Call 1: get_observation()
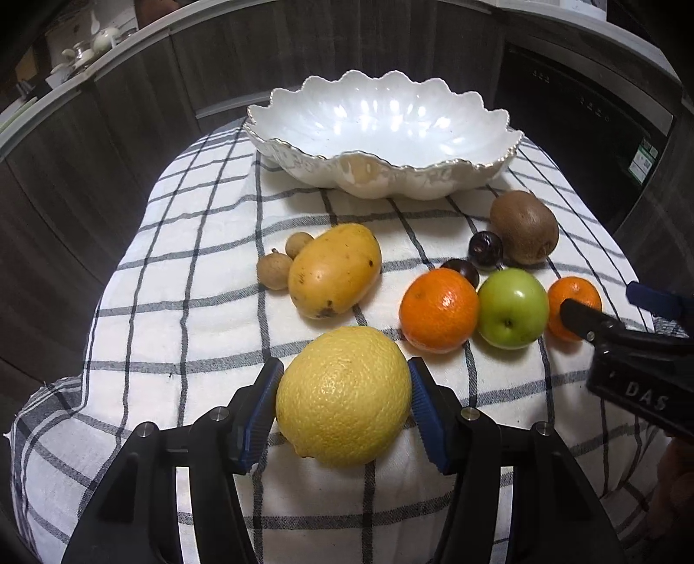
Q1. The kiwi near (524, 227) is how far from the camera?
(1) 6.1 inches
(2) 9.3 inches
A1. 1

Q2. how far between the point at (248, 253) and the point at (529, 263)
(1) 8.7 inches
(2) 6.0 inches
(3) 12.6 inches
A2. 1

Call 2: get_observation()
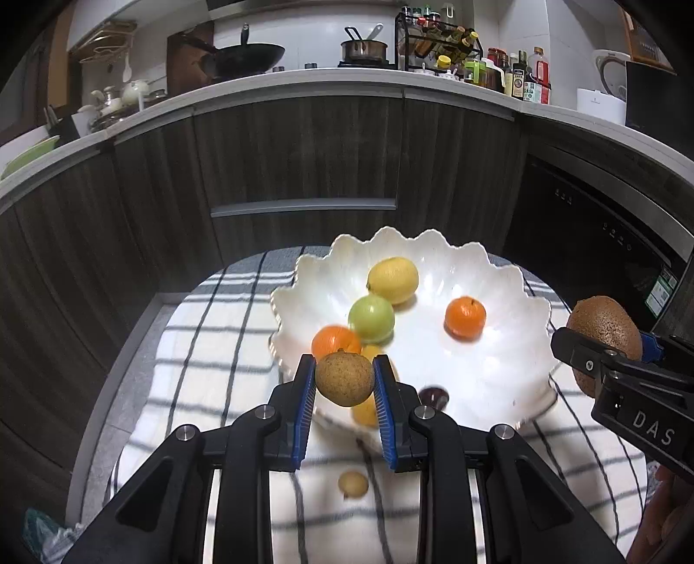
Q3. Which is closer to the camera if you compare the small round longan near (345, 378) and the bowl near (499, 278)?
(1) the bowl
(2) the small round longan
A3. 2

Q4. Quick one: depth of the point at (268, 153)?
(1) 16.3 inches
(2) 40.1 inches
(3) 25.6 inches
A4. 3

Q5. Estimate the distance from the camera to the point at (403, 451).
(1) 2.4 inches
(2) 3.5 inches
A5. 1

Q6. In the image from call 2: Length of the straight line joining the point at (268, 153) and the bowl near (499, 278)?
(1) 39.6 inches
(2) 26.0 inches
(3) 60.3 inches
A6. 2

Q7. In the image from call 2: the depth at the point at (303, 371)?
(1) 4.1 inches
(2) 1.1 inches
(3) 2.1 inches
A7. 1

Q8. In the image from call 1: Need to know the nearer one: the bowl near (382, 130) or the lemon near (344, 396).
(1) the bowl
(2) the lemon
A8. 2

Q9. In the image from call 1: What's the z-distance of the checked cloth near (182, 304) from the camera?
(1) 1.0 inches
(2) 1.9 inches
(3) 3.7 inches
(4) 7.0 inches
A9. 4

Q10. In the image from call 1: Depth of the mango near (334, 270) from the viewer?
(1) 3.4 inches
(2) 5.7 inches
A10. 2

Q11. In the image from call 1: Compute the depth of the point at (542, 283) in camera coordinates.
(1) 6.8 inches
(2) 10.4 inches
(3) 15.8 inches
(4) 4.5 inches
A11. 1

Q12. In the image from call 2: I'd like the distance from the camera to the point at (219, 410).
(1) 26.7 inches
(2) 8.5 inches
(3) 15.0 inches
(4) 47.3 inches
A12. 2

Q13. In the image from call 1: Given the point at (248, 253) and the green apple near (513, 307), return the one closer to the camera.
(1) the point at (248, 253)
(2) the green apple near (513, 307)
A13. 2

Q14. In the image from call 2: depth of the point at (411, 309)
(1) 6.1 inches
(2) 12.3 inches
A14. 2

